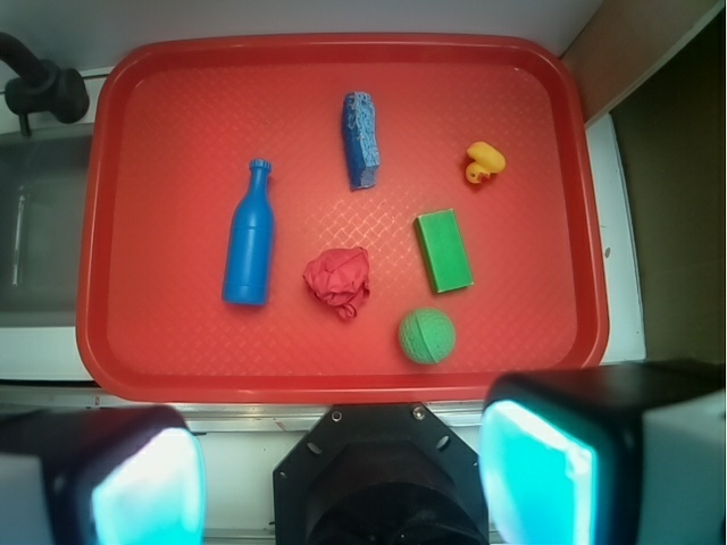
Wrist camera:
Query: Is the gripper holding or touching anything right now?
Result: No, nothing
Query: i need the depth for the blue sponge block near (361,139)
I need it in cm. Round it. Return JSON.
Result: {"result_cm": 29}
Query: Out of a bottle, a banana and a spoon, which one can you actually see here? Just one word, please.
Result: Bottle
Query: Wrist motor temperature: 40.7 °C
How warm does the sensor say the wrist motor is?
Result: 40.7 °C
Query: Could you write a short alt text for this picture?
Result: A red tray seen from above with a handful of small colourful objects spread across it.
